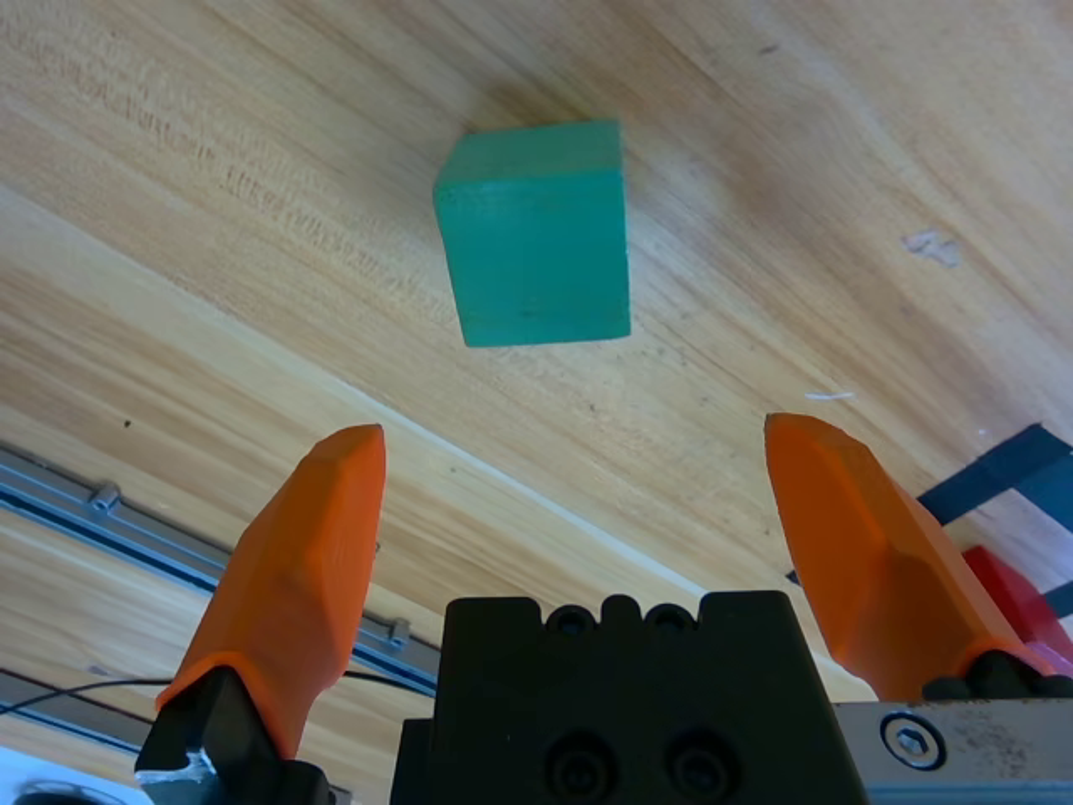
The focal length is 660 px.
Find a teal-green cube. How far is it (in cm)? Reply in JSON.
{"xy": [530, 200], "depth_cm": 13.7}
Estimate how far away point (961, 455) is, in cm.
21.9
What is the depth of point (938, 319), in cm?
19.0
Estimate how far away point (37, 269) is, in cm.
20.4
